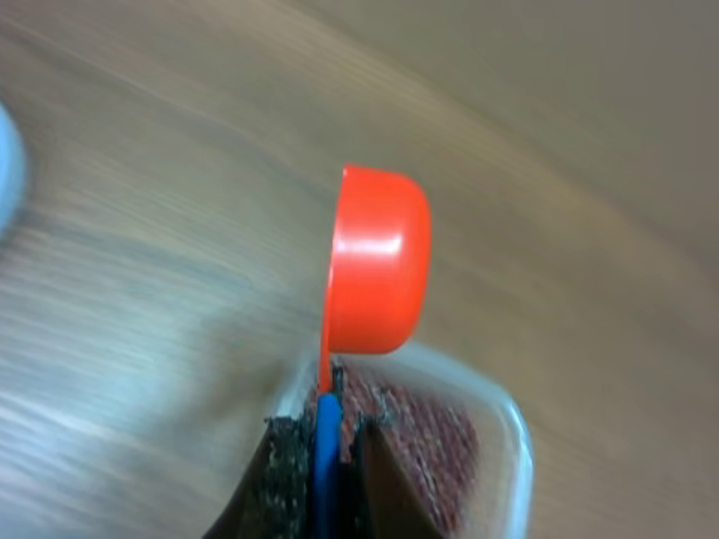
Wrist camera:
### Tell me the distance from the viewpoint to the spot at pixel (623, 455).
roughly 424 mm

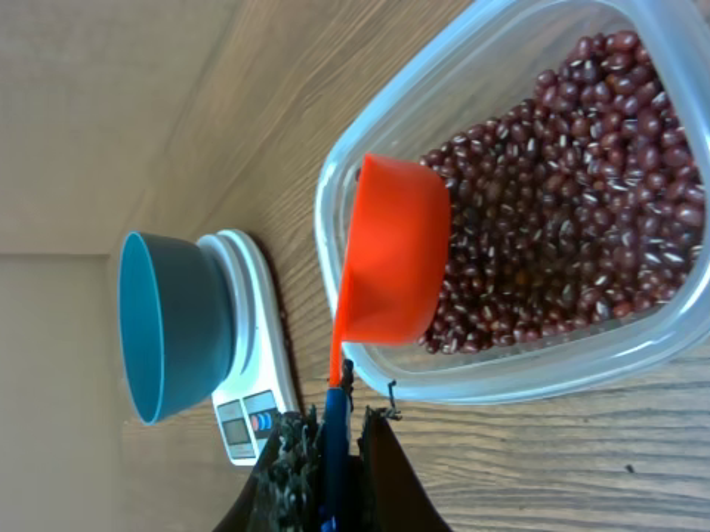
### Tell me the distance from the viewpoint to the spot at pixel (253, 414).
roughly 428 mm

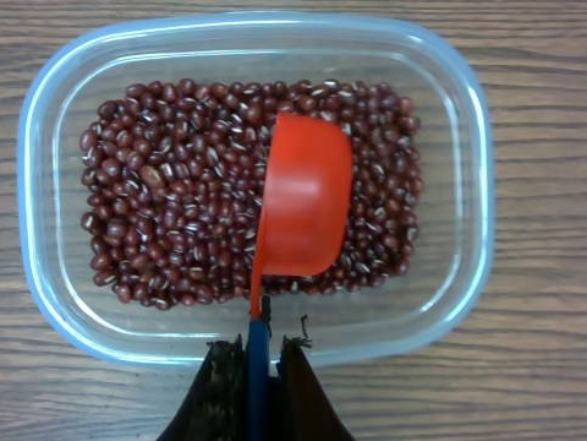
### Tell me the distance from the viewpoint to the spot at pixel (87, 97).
roughly 194 mm

